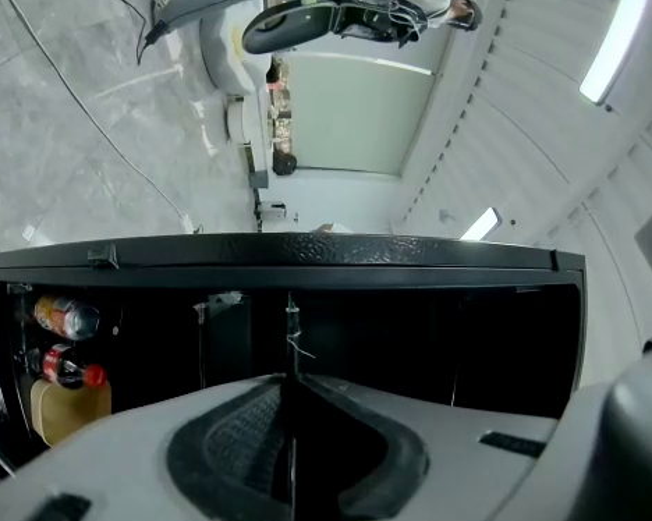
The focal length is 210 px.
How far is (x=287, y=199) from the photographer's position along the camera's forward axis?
3612 mm

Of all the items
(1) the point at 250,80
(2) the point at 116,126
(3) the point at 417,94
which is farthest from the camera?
(3) the point at 417,94

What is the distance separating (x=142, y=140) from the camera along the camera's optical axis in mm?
658

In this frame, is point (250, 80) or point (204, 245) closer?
point (204, 245)

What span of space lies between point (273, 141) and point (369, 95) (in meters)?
1.499

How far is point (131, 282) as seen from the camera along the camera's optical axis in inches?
4.08

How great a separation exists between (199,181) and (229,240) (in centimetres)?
155.9

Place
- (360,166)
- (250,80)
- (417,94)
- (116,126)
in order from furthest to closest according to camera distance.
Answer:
1. (360,166)
2. (417,94)
3. (250,80)
4. (116,126)

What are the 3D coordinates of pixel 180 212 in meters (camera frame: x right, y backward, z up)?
(-0.844, -1.046, 0.299)

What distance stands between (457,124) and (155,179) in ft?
11.362

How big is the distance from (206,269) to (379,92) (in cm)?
329.0

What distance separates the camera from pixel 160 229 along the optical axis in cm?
84.4

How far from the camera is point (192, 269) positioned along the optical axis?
11.6 centimetres

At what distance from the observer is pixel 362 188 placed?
3.563 meters

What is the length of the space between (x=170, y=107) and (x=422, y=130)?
123.34 inches

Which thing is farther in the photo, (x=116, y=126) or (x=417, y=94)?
(x=417, y=94)

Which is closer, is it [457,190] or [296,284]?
[296,284]

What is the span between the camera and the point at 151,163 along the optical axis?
74.1 cm

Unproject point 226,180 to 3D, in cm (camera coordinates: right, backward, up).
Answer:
(-98.2, -191.6, 83.2)

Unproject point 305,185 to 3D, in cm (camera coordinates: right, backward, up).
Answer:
(-31.4, -342.5, 124.8)

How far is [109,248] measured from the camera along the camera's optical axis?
98 millimetres

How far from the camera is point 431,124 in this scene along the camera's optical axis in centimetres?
261.7

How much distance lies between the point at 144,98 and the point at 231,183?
4.995ft
